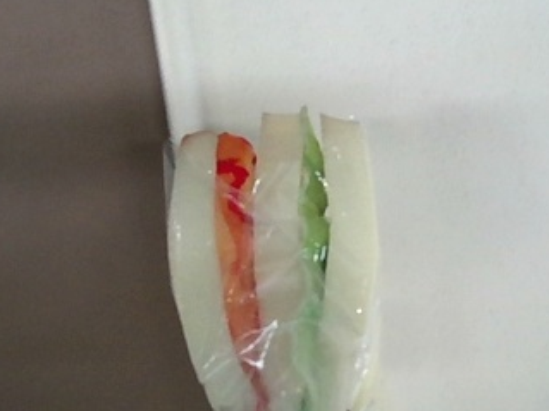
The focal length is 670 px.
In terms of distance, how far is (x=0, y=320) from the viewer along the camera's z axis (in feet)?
0.943

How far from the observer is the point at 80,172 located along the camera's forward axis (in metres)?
0.269

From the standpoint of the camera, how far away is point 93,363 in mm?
290

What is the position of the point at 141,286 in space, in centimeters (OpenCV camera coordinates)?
(-5.2, 3.3, 28.0)

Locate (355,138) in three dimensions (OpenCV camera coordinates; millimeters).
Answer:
(20, -16, 161)

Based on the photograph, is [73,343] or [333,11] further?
[73,343]

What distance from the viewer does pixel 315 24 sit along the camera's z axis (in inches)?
9.73

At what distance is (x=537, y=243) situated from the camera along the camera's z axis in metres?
0.262

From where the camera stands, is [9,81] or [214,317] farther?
[9,81]

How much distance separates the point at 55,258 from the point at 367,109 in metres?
0.136

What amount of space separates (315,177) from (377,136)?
108 mm

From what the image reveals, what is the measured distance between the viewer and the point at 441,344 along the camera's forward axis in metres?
0.275

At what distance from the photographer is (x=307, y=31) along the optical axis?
0.813 ft

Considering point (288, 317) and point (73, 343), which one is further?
point (73, 343)

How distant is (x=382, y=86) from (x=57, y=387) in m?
0.183

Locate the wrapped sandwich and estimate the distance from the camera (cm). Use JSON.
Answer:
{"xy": [274, 284], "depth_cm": 14.0}

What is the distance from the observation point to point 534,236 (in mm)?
261
